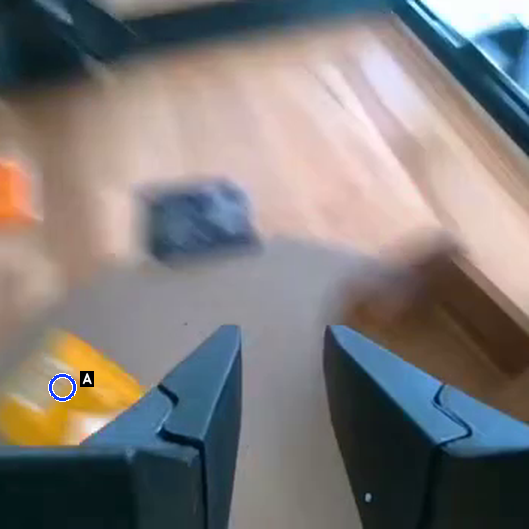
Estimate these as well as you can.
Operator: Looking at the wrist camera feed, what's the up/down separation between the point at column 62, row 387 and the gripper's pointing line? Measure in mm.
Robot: down 107 mm
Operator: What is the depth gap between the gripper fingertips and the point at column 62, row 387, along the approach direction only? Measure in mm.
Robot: 135 mm
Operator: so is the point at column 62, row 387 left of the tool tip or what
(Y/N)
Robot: Y
